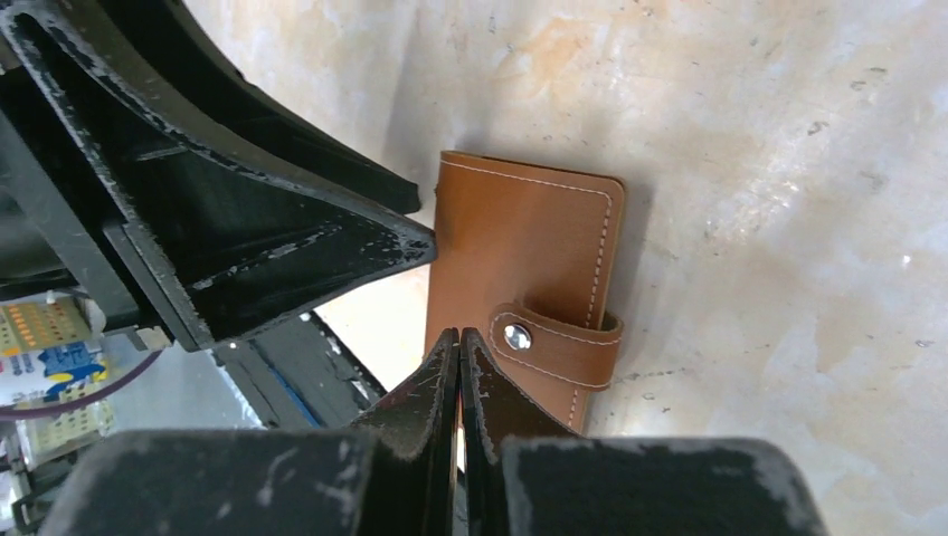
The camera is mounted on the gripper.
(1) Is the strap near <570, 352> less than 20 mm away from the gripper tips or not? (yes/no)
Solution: No
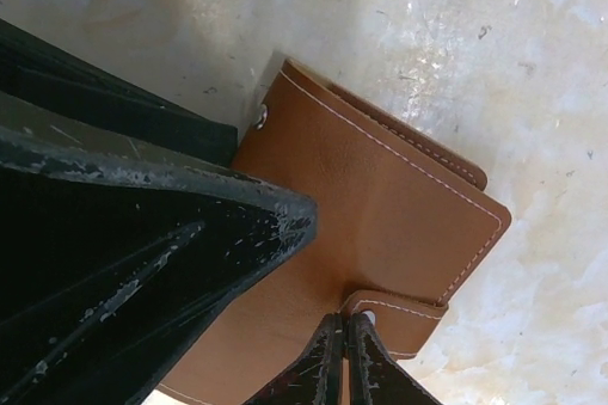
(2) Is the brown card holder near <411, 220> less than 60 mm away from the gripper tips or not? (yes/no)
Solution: Yes
